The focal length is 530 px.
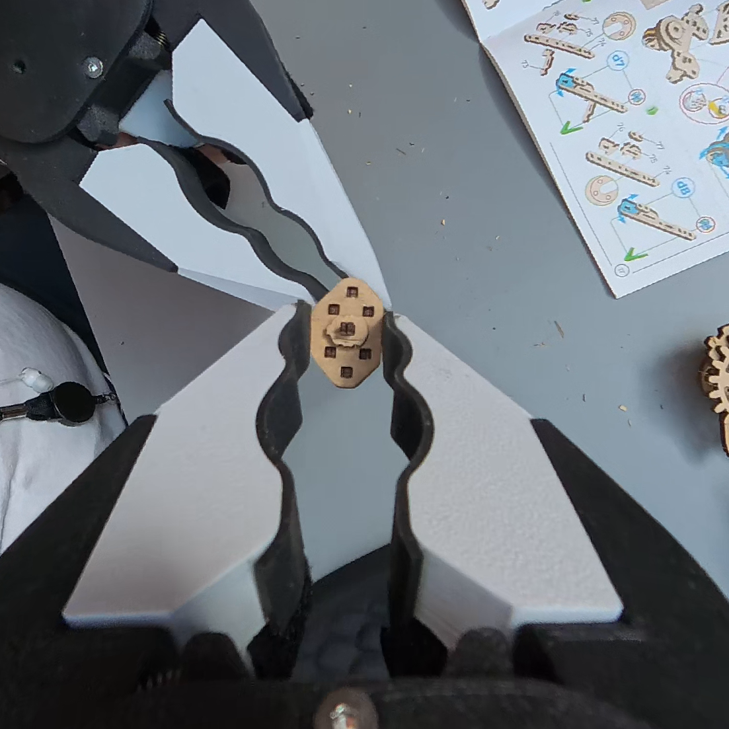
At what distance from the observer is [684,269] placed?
0.248m

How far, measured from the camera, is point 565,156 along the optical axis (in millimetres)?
261

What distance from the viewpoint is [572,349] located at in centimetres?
25.5

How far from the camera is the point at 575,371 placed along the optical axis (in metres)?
0.253

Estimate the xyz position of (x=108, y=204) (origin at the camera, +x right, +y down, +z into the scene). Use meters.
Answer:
(-0.083, -0.052, 0.168)

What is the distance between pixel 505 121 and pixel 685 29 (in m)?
0.091

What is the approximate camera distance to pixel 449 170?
0.906 feet

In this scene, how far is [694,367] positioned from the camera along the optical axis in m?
0.244

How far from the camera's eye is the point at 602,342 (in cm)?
25.2

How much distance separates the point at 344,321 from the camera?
15.1 cm

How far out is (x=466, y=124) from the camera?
27.7 cm

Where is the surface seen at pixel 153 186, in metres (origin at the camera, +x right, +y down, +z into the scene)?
(-0.067, -0.058, 0.166)

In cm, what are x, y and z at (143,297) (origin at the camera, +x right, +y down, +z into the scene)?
(-12.7, -4.1, 30.2)
